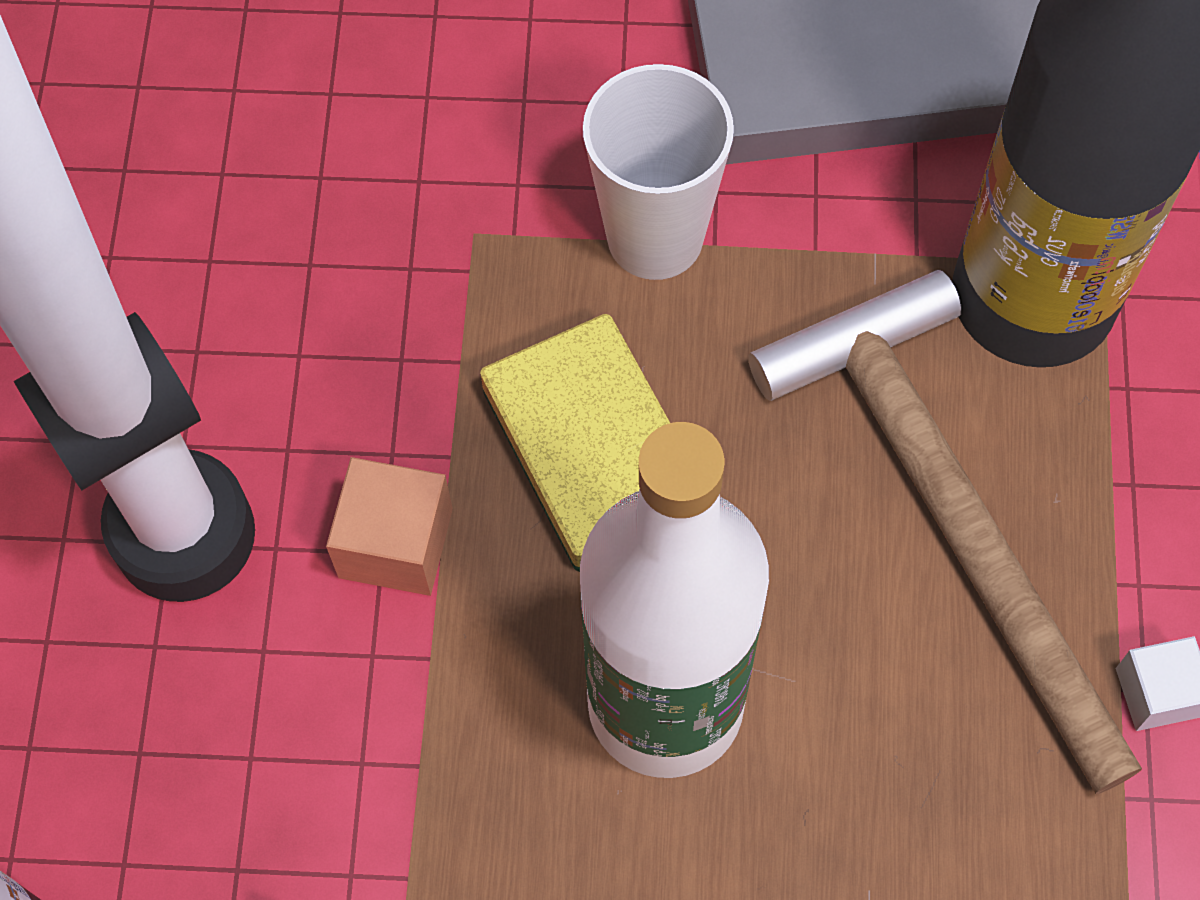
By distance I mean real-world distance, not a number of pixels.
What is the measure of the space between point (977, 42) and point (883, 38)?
5.1cm

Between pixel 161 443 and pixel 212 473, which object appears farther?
pixel 212 473

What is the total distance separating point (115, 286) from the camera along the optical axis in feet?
3.52

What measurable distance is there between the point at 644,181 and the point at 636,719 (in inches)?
12.76

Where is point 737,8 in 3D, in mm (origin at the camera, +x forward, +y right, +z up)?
(1104, 75, 242)

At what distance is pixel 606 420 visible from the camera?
101.0 cm

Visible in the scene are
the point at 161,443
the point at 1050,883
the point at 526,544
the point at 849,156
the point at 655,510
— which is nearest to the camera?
the point at 655,510

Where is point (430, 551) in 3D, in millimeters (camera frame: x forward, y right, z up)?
(976, -82, -49)

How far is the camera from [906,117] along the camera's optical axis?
42.42 inches

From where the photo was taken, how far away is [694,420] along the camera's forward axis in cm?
103.8

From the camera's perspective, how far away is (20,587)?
1008mm

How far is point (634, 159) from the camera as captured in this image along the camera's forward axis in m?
1.05

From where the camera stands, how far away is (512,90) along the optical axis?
3.674ft

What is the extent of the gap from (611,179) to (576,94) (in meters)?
0.16

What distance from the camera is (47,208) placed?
0.59 meters

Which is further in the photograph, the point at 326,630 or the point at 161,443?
the point at 326,630

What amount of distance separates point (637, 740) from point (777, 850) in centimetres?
9.6
